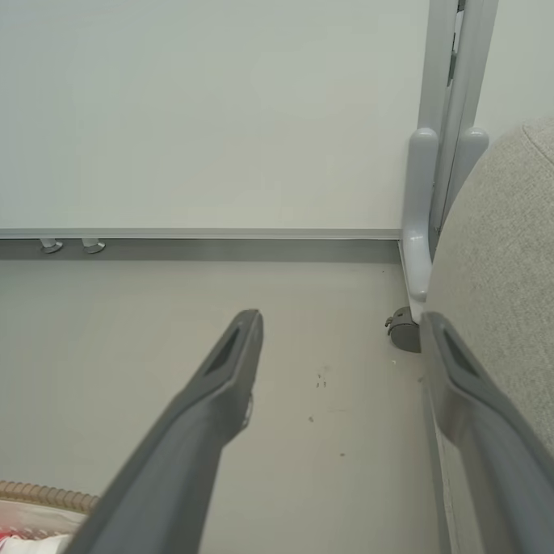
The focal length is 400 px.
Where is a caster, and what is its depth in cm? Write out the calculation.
Position in the image: (403, 328)
Edges: (395, 311), (413, 352)
Size in the image = sqrt((413 - 395)^2 + (352 - 311)^2) = 45 px
Physical size ≈ 5.9 cm
Distance = focal length * physical size / size in the image = 400 * 5.9 / 45 = 52.4 cm
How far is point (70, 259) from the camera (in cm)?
73.8
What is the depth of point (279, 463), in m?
0.424
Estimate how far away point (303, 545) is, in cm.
36.3
